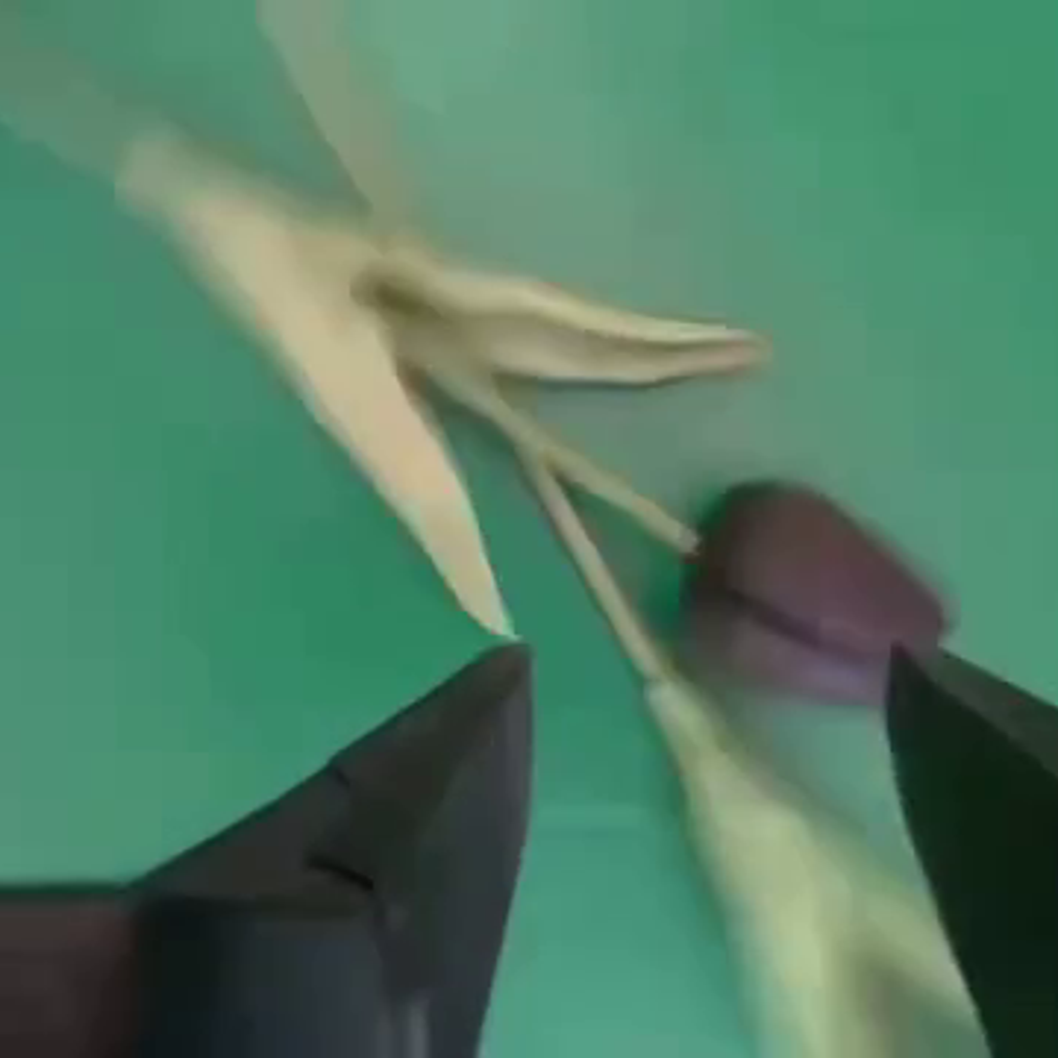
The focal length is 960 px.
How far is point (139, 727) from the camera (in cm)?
17.3
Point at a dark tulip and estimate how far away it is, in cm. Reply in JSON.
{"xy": [803, 598], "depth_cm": 17.9}
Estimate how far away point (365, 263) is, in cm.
17.2
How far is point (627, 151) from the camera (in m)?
0.181
